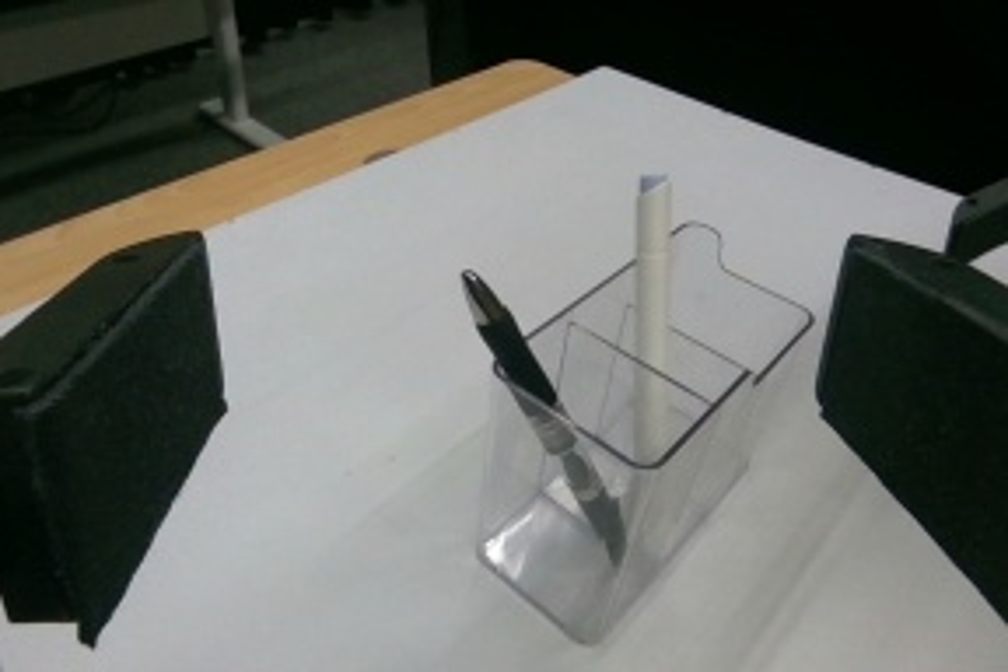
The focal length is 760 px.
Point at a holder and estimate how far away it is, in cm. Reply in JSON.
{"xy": [582, 544], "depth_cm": 24.8}
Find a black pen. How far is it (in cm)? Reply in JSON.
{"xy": [498, 330], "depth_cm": 23.2}
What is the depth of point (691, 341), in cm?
28.8
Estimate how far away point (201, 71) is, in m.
2.326
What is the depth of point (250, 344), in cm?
39.7
